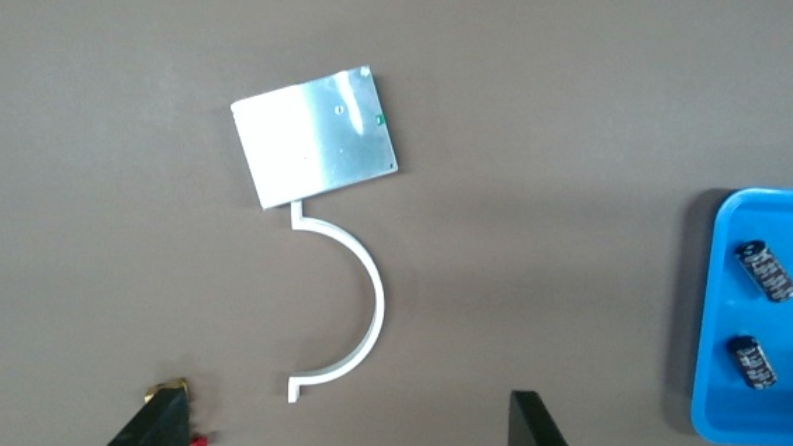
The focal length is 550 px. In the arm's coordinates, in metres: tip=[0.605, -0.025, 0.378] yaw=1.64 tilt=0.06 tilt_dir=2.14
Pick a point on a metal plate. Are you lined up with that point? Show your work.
Metal plate: at (314, 137)
Spot straight below the gripper: (353, 254)
Offset right in the picture ≈ -0.033 m
Offset up in the picture ≈ 0.113 m
Picture right, in the arm's axes = (cos(yaw), sin(yaw)) = (cos(1.64), sin(1.64)) = (-0.069, 0.998)
Picture up, in the arm's axes = (-sin(yaw), cos(yaw)) = (-0.998, -0.069)
Move = offset right × picture right + offset up × picture up = -0.033 × (-0.069, 0.998) + 0.113 × (-0.998, -0.069) = (-0.110, -0.041) m
Target = tip + move = (0.605, -0.025) + (-0.110, -0.041) = (0.495, -0.066) m
Distance to move = √((-0.110)² + (-0.041)²) = 0.117 m
Lined up (within 0.02 m)? 0.117 ≥ 0.02, so no
